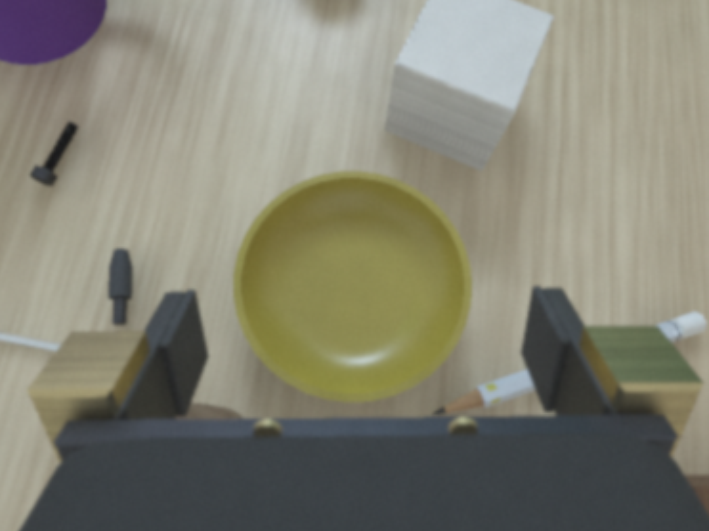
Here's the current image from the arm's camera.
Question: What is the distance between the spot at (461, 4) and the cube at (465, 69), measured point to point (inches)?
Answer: 1.2 in.

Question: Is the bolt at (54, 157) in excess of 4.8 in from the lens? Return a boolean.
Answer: True

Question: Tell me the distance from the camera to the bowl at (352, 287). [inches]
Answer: 8.7 in.

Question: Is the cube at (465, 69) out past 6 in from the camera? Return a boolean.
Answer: True

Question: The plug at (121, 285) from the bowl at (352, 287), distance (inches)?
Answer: 3.6 in.

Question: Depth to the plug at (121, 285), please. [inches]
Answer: 8.4 in.

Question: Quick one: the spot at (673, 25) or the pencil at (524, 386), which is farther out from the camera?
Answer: The spot at (673, 25).

